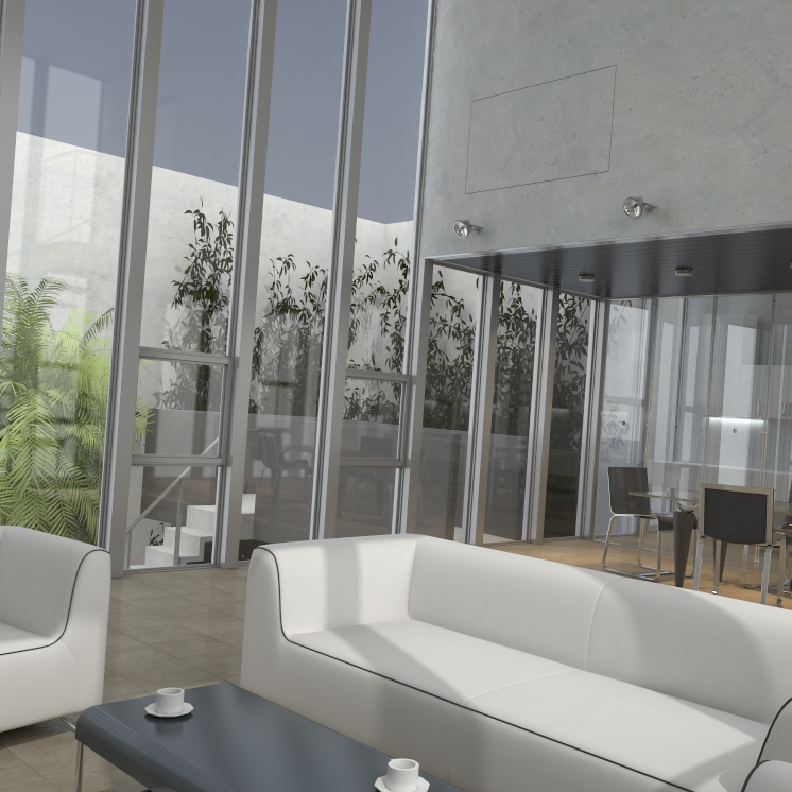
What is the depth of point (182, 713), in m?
2.713
